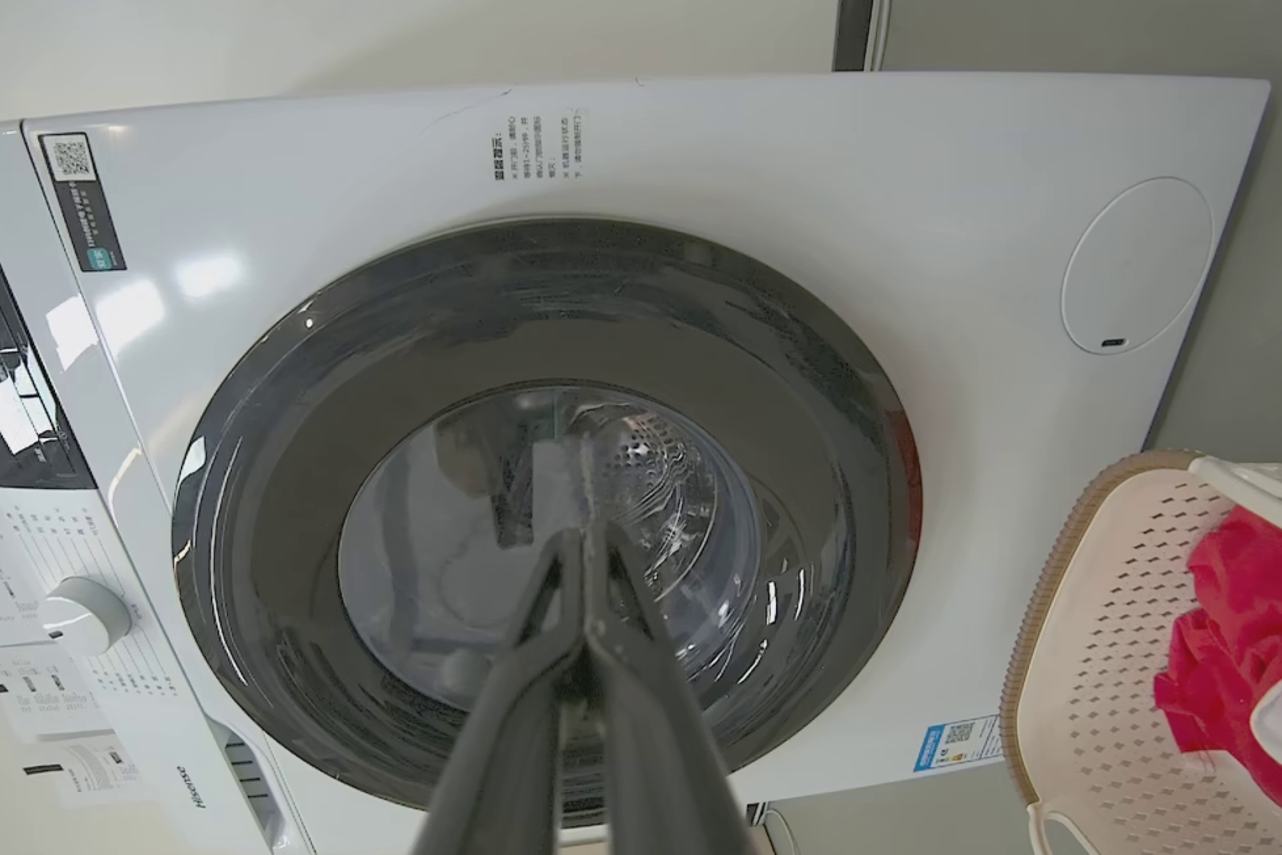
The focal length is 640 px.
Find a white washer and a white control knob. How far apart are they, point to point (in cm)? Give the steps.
White washer: pixel (826, 286), depth ≈ 41.3 cm
White control knob: pixel (81, 610), depth ≈ 46.3 cm
Difference in the image plane ≈ 57.1 cm
Depth difference = 46.3 - 41.3 = 5.0 cm
Straight-line distance = sqrt(difference in the image plane^2 + depth difference^2) = sqrt(57.1^2 + 5.0^2) = 57.3 cm
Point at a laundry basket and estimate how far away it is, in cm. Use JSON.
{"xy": [1188, 839], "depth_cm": 42.0}
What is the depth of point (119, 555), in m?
0.46
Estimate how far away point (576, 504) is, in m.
0.49
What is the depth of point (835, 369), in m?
0.39
